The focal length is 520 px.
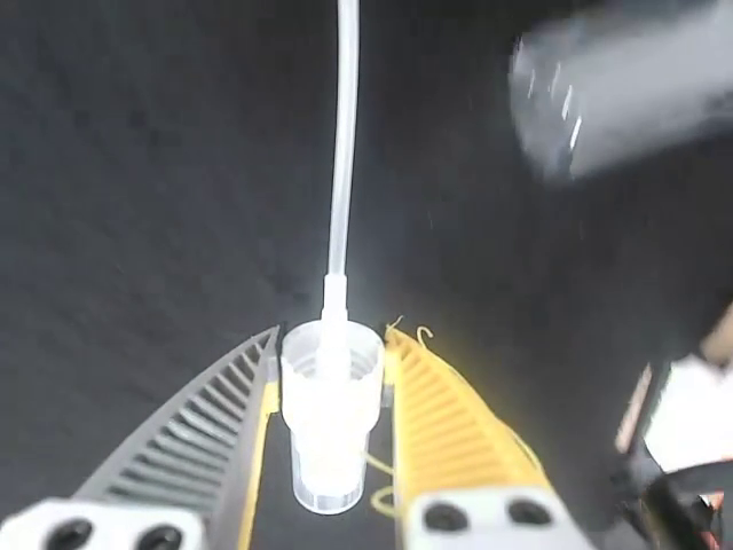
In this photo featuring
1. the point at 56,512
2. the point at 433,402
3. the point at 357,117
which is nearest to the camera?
the point at 56,512

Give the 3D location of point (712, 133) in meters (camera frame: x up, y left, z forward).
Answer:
(0.047, -0.125, 0.182)

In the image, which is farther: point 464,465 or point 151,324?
point 151,324

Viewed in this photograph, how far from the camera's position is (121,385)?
22.5 cm

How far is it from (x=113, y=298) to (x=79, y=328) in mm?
23

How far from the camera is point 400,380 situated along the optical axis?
118 millimetres

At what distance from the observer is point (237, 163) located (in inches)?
7.36

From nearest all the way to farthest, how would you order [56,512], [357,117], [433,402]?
1. [56,512]
2. [433,402]
3. [357,117]

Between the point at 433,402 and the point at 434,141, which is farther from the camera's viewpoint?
the point at 434,141

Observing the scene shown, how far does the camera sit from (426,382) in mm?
113

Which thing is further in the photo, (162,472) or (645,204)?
(645,204)

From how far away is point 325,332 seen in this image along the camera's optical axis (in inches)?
4.66

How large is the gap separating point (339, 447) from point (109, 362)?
14.0 cm

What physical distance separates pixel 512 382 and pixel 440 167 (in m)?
0.103

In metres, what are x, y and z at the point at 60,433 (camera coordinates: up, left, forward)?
(-0.075, 0.134, 0.237)

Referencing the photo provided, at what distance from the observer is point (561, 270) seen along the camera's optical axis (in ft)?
0.673

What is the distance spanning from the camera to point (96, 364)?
0.724 feet

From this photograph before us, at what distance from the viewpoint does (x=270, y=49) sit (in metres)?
0.170

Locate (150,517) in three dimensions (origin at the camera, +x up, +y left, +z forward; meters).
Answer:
(-0.034, 0.028, 0.071)

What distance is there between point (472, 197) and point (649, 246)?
7.4 centimetres

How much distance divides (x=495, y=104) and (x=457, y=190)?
0.032 m

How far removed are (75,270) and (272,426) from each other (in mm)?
106

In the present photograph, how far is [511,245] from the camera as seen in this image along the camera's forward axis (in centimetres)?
20.1
